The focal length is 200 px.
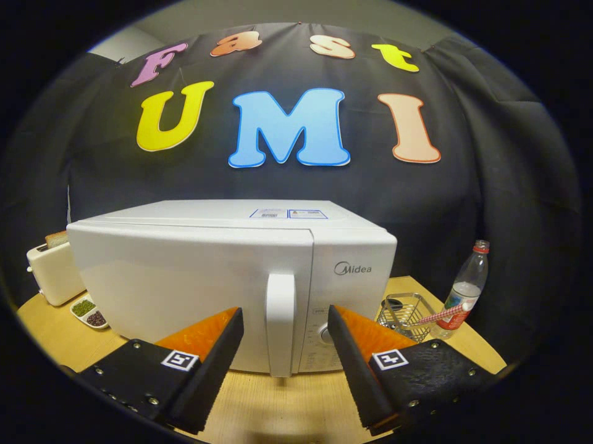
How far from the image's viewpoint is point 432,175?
0.482 meters

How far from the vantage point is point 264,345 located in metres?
0.158

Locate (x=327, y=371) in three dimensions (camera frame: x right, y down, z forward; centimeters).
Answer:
(4.4, 22.8, 19.6)

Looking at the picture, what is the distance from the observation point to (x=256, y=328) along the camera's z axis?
0.150m

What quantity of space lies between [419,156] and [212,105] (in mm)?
666

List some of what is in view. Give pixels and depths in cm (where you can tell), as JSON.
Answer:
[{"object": "bottle", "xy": [465, 290]}, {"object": "wire basket", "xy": [403, 314]}, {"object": "wooden table", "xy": [270, 407]}, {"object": "closed white microwave", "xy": [196, 277], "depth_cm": 13.4}, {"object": "small dish", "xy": [90, 312]}, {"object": "toaster", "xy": [54, 271]}]

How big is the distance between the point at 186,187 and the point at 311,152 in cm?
38.8

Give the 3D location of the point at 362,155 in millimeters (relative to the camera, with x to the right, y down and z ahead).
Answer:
(184, -212, 513)

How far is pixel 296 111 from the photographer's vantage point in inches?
20.14

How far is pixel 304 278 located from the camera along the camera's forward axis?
0.136m

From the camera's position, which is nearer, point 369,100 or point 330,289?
point 330,289

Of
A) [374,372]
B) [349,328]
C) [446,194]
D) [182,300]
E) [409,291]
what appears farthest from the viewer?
[446,194]

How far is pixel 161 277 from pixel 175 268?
0.069 feet

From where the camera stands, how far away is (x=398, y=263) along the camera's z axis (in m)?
0.531

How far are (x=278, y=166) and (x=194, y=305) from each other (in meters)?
0.479

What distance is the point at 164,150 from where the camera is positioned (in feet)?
1.716

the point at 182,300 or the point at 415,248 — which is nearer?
the point at 182,300

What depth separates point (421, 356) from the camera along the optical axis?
6.0 centimetres
